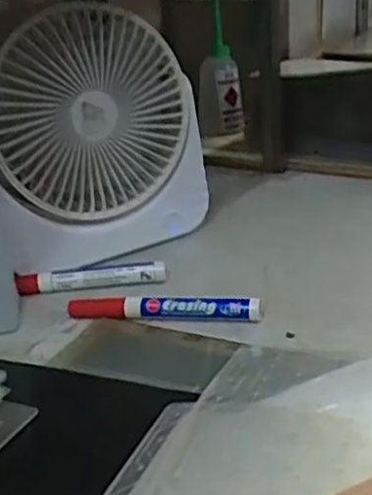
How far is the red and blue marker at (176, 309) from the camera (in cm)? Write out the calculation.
Edges: (67, 306), (262, 310)
Physical span parallel to the image plane: about 13.8 cm
Span in the image = sqrt((262 - 67)^2 + (310 - 306)^2) = 195 px
Focal length: about 680 px
Depth = focal length * physical span / span in the image = 680 * 13.8 / 195 = 48.1 cm
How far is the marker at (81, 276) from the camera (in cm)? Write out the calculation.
Edges: (16, 285), (167, 270)
Physical span parallel to the image plane: about 11.7 cm
Span in the image = sqrt((167 - 16)^2 + (285 - 270)^2) = 152 px
Depth = focal length * physical span / span in the image = 680 * 11.7 / 152 = 52.3 cm
